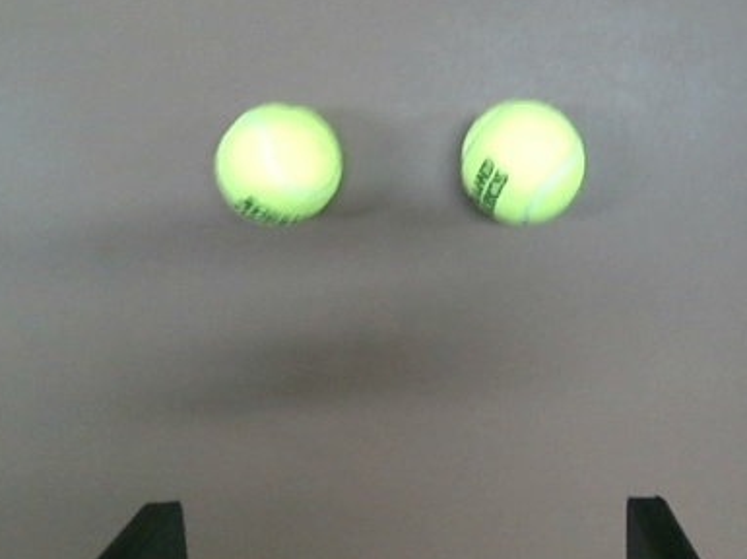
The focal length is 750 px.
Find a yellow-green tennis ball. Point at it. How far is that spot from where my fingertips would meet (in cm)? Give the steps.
Where the fingertips would meet: at (407, 513), depth ≈ 16.4 cm
Yellow-green tennis ball: at (522, 154), depth ≈ 39.9 cm
Forward = object depth - fingertip depth = 39.9 - 16.4 = 23.5 cm
Right of the fingertips ≈ 4.6 cm
Down from the fingertips ≈ -10.5 cm
Straight-line distance = √(forward² + right² + down²) = √(23.5² + 4.6² + (-10.5)²) = 26.1 cm
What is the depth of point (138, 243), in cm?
46.2
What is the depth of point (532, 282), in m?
0.464
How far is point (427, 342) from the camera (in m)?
0.468
